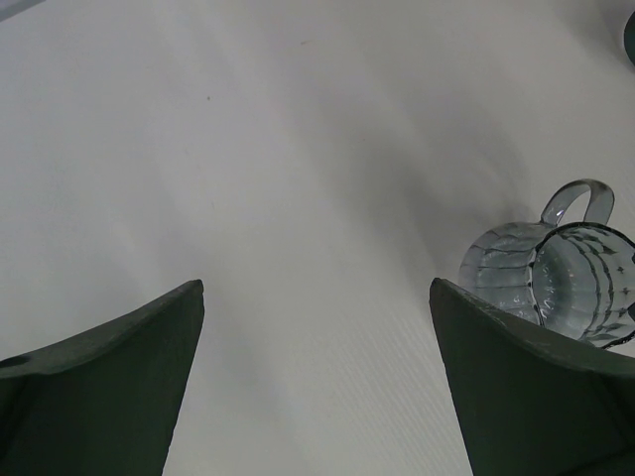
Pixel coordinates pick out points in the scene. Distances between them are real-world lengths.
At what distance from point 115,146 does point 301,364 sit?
0.849 ft

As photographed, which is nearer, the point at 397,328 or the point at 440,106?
the point at 397,328

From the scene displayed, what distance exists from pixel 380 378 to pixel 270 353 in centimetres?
9.3

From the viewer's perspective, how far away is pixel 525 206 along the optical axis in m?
0.339

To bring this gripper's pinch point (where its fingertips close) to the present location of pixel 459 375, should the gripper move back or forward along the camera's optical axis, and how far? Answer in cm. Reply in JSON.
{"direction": "back", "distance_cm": 3.1}

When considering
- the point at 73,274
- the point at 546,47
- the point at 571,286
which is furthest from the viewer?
the point at 546,47

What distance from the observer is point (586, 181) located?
10.81 inches

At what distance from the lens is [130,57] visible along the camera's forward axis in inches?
14.55

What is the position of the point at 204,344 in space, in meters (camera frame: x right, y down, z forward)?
(-0.097, 0.087, 0.324)

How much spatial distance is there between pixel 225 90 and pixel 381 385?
297 millimetres

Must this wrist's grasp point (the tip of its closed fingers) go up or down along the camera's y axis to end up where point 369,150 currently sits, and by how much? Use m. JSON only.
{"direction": "up", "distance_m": 0.100}

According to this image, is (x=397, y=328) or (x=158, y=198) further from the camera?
(x=158, y=198)

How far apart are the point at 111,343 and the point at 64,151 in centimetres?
34.5

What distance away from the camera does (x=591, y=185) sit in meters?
0.269

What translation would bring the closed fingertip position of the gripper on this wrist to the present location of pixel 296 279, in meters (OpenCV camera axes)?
(-0.019, 0.015, 0.183)

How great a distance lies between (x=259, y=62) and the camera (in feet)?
1.203

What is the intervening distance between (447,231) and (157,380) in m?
0.282

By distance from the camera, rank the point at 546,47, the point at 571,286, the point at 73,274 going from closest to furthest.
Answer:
the point at 571,286 < the point at 73,274 < the point at 546,47

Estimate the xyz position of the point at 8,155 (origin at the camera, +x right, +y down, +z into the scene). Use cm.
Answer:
(-28.9, -7.9, 35.4)

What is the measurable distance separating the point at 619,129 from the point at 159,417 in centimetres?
42.7

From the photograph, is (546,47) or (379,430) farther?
(546,47)

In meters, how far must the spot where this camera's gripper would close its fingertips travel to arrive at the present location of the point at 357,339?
0.187

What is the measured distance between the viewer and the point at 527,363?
0.080 meters

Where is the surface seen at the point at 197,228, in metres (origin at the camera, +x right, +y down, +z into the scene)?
(-0.108, -0.011, 0.340)

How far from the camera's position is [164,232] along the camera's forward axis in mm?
340

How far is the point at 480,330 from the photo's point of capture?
0.103 m

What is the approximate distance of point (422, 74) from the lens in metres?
0.362
